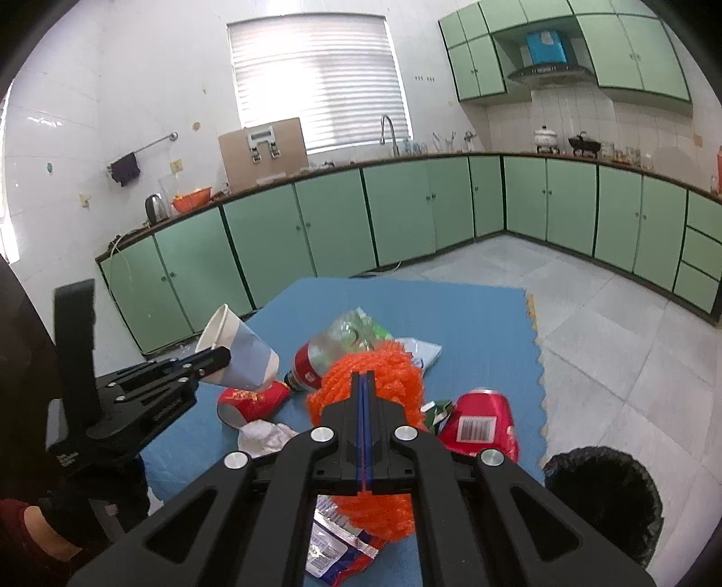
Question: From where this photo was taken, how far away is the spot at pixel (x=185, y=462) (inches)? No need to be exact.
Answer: about 11 inches

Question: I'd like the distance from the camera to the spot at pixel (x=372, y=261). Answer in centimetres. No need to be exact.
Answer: about 188 centimetres

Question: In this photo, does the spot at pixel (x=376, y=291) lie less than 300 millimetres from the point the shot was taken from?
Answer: no

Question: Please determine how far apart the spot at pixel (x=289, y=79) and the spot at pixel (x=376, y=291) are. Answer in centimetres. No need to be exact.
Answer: about 206 centimetres

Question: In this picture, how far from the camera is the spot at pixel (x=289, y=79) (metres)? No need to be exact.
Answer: about 1.54 metres

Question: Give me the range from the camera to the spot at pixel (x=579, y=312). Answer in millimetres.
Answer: about 1133 millimetres

